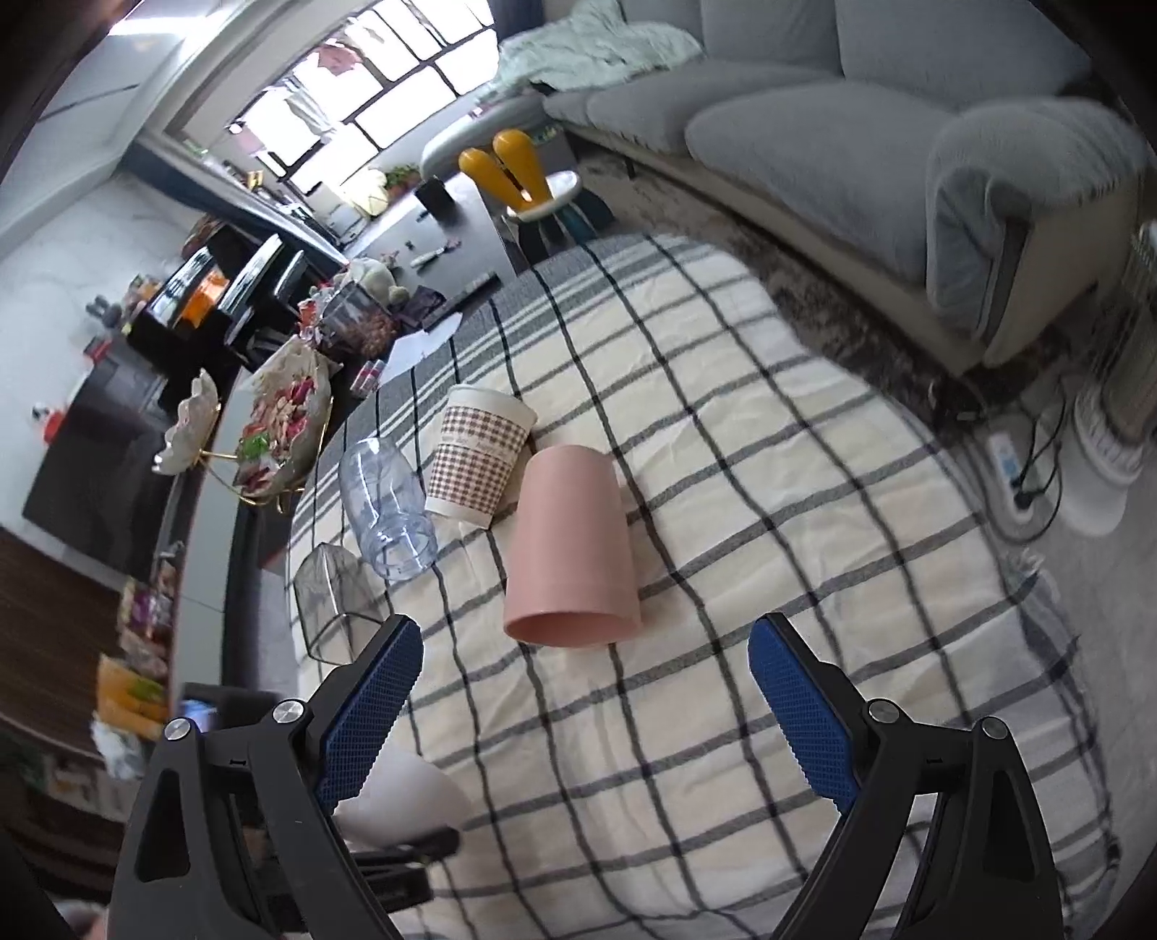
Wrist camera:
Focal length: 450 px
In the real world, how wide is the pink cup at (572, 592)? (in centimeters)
6.4

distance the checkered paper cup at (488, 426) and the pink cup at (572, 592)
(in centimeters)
15.0

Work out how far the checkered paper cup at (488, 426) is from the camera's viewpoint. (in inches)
12.0

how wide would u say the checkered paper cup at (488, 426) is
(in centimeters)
5.6

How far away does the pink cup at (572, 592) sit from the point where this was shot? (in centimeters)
20.8

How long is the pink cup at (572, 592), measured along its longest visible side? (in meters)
0.121

